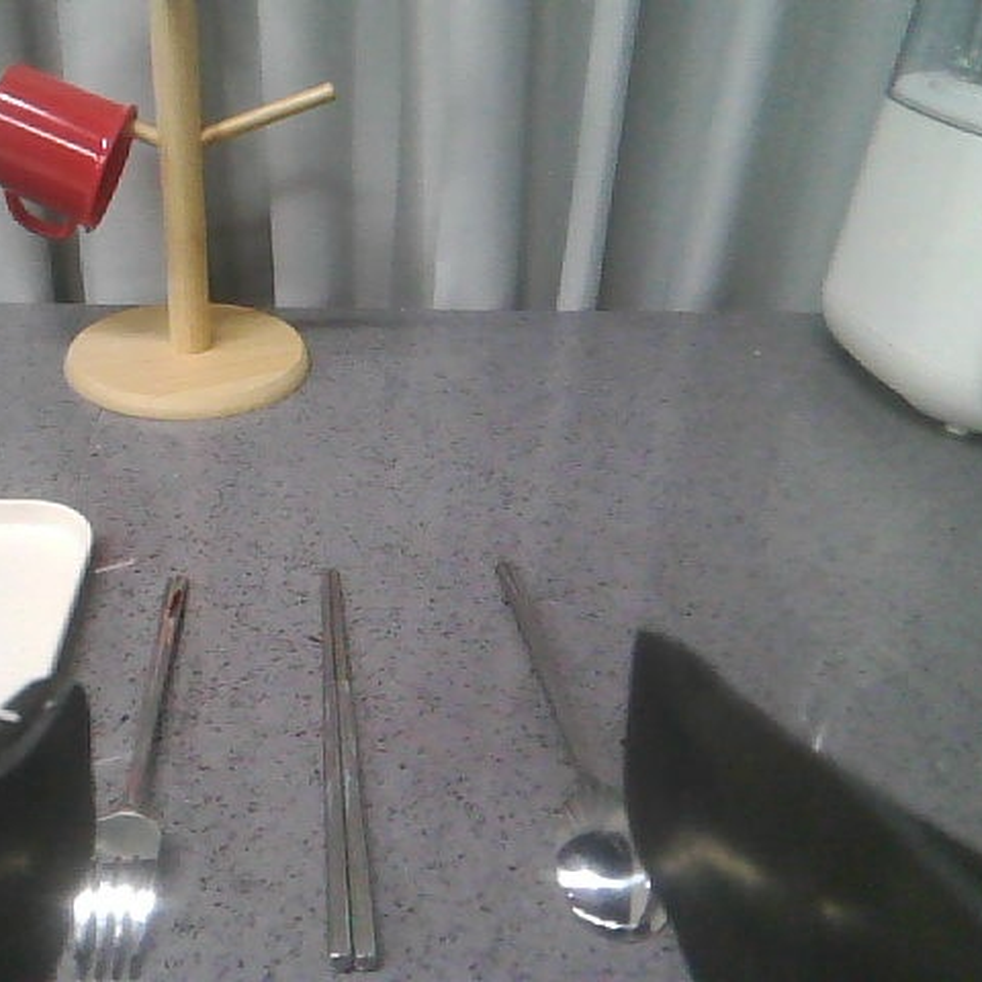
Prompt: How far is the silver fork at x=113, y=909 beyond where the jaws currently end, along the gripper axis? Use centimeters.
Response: 14 cm or so.

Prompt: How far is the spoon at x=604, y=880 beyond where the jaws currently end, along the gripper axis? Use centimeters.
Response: 16 cm or so.

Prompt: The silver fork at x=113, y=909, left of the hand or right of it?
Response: Left.

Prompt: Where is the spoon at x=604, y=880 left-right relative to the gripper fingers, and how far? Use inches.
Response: Best guess: 3 in right.

